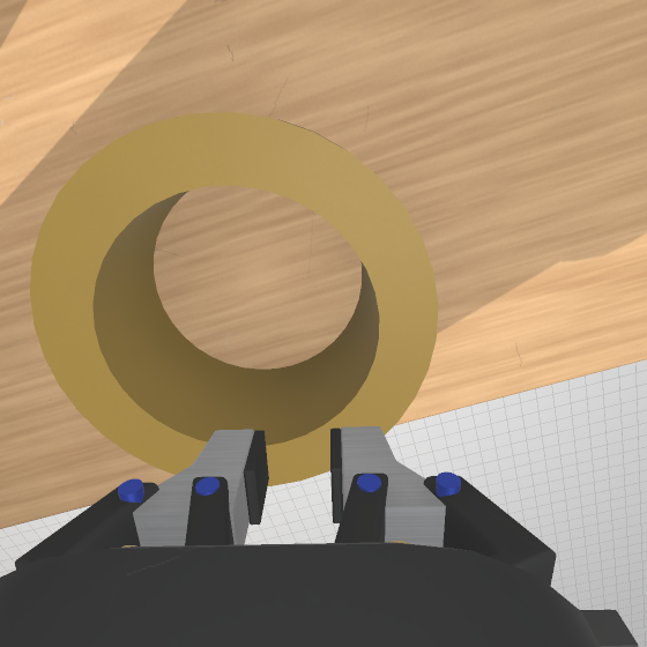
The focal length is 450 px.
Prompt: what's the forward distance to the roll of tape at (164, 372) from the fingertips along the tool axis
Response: 40 millimeters

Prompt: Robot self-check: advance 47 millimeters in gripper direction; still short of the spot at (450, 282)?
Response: yep

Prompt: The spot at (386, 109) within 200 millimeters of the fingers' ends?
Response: yep

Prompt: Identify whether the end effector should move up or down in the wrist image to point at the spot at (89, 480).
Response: down

